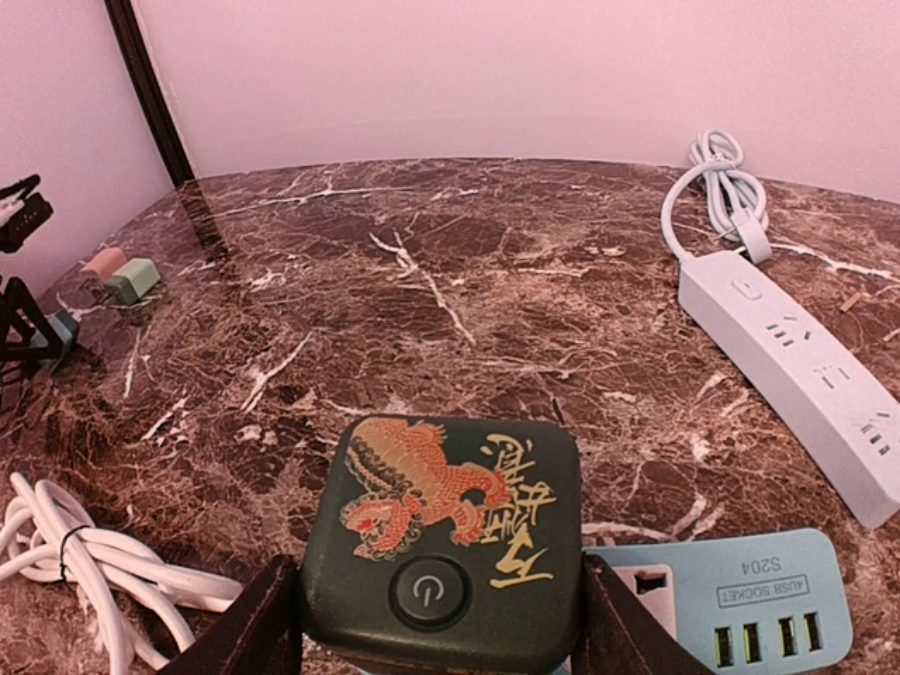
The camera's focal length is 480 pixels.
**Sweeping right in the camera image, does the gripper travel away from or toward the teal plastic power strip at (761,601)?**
toward

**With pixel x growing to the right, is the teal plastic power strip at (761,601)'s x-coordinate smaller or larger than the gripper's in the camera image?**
larger

